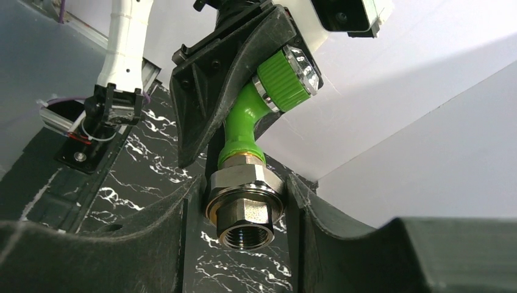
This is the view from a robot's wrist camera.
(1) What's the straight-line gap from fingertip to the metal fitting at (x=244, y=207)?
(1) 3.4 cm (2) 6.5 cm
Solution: 1
